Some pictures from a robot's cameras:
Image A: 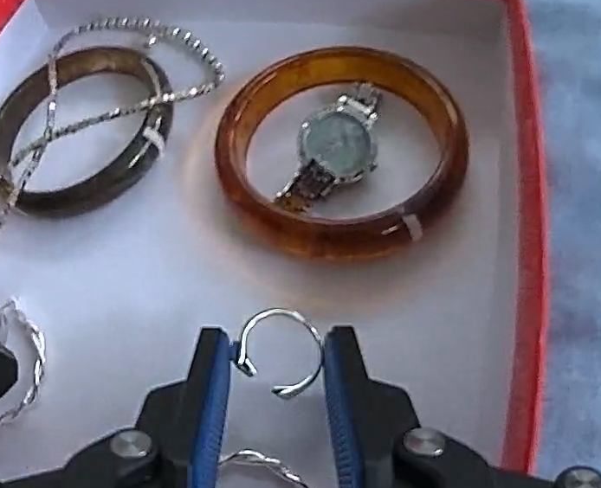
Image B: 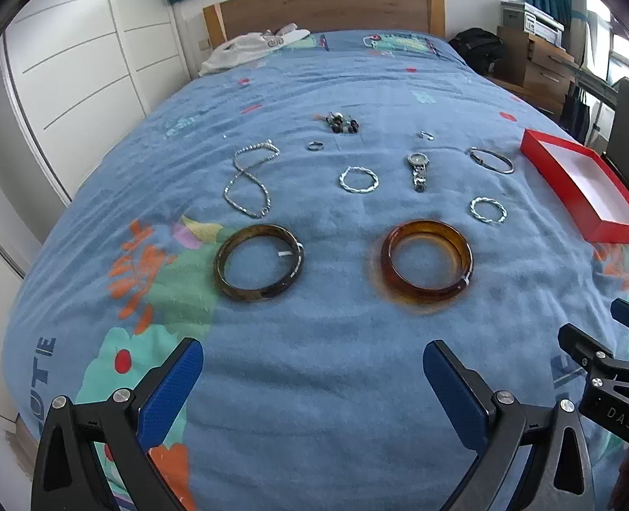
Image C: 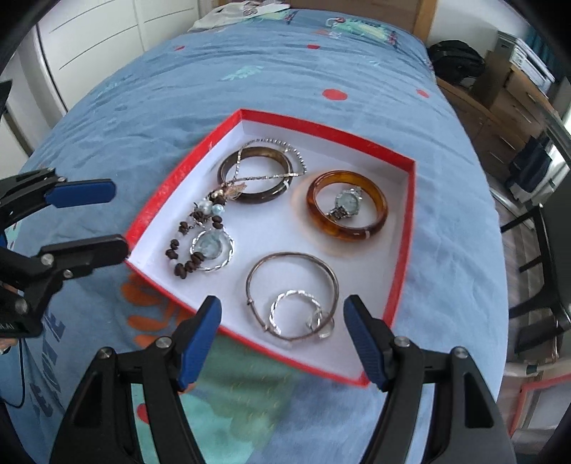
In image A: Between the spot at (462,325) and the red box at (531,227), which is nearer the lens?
The red box at (531,227)

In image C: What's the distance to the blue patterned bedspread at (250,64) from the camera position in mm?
375mm

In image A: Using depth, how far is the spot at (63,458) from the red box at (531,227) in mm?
135mm

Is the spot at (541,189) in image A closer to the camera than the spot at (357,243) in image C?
Yes

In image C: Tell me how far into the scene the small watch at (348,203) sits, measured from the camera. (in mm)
190mm

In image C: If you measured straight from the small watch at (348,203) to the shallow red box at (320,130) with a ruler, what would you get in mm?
86mm

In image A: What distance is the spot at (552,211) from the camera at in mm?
143mm

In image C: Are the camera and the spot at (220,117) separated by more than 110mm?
Yes

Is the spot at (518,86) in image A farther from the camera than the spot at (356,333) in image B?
No

